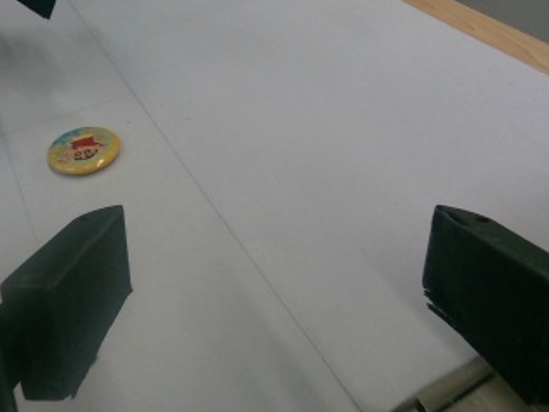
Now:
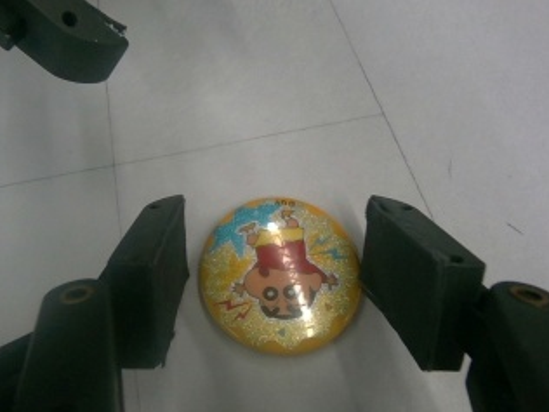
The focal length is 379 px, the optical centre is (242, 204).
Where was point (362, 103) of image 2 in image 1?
[123, 92]
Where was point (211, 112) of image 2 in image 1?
[50, 108]
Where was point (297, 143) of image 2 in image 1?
[93, 111]
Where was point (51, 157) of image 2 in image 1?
out of view
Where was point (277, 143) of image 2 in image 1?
[83, 113]
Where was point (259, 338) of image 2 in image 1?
[75, 169]
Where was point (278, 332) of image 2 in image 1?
[83, 165]
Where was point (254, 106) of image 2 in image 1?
[71, 102]
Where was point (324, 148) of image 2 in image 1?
[105, 110]
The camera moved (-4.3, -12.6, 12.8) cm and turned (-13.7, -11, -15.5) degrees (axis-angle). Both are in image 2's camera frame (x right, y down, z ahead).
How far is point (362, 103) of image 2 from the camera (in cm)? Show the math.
Match in image 1: (123, 92)
Lens distortion: small
Corrected for the turn = (123, 92) rotated by (13.7, 11, 15.5) degrees = (239, -31)
Parallax in y = -31 - 103 = -134 px
Pixels from centre = -31 - 204 = -235 px
Depth = (focal length · move down - pixels from centre · move ahead) / parallax = (379 · (-12.6) - (-235) · 12.8) / (-134) = (-4775.4 - (-3008)) / (-134) = -1767.4 / (-134) = 13.2 cm
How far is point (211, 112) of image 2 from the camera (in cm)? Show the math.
Match in image 1: (50, 108)
Lens distortion: small
Corrected for the turn = (50, 108) rotated by (13.7, 11, 15.5) degrees = (164, -27)
Parallax in y = -27 - 112 = -139 px
Pixels from centre = -27 - 204 = -231 px
Depth = (focal length · move down - pixels from centre · move ahead) / parallax = (379 · (-12.6) - (-231) · 12.8) / (-139) = (-4775.4 - (-2956.8)) / (-139) = -1818.6 / (-139) = 13.1 cm
